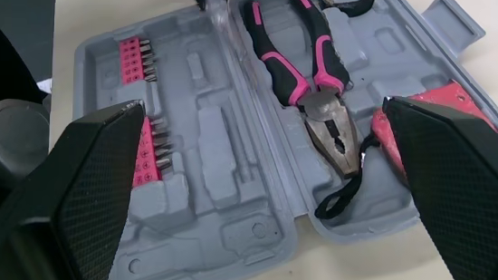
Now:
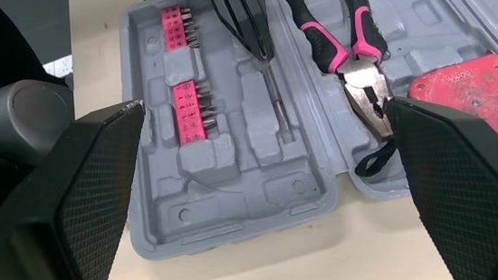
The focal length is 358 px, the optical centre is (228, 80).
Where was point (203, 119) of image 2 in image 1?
[157, 158]
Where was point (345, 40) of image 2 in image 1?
[306, 70]
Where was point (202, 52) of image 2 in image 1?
[160, 85]
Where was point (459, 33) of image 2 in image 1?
[422, 62]
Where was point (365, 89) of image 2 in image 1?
[326, 122]
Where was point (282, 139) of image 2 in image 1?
[239, 178]
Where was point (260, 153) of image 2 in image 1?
[215, 195]
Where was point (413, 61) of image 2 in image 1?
[375, 91]
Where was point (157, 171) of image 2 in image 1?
hidden
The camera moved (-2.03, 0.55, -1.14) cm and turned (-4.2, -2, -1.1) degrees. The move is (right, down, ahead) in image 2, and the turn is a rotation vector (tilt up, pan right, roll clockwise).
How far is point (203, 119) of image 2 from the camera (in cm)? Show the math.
Same point in image 1: (157, 158)
Lens distortion: small
Corrected for the turn = (157, 158) rotated by (4.2, 2, 1.1) degrees = (170, 129)
Parallax in x = 170 - 203 = -33 px
Pixels from centre = 170 - 228 = -58 px
Depth = (focal length · move right - pixels from centre · move ahead) / parallax = (358 · (-2.03) - (-58) · (-1.14)) / (-33) = (-726.74 - 66.12) / (-33) = -792.86 / (-33) = 24.0 cm
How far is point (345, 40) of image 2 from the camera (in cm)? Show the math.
Same point in image 1: (306, 70)
Lens distortion: small
Corrected for the turn = (306, 70) rotated by (4.2, 2, 1.1) degrees = (320, 45)
Parallax in x = 320 - 345 = -25 px
Pixels from centre = 320 - 228 = 92 px
Depth = (focal length · move right - pixels from centre · move ahead) / parallax = (358 · (-2.03) - 92 · (-1.14)) / (-25) = (-726.74 - (-104.88)) / (-25) = -621.86 / (-25) = 24.9 cm
